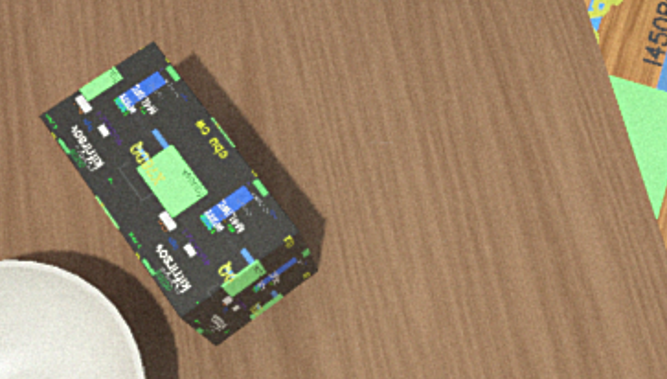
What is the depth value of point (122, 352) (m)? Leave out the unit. 0.469
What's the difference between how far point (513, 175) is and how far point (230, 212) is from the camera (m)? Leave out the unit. 0.070
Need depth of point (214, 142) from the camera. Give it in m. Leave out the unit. 0.447
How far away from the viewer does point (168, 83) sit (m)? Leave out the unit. 0.460
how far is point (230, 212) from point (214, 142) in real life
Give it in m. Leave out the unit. 0.036
